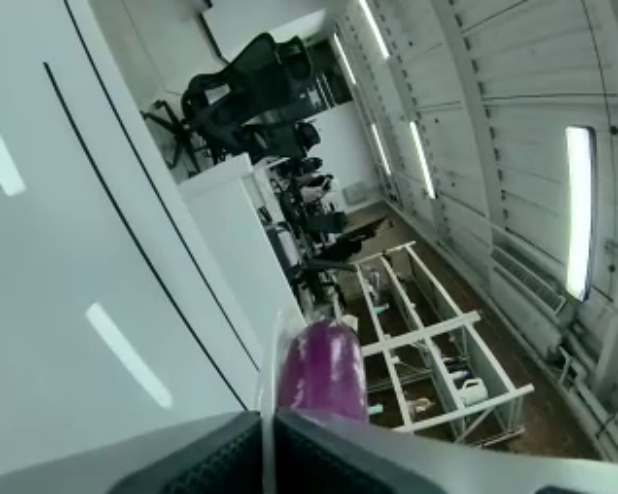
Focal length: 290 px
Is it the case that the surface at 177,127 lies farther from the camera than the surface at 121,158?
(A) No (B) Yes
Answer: (B)
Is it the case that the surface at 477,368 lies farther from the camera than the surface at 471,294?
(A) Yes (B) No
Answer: (B)
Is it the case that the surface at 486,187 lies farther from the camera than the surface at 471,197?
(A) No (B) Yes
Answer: (A)
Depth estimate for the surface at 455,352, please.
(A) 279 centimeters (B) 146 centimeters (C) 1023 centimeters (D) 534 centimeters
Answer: (A)
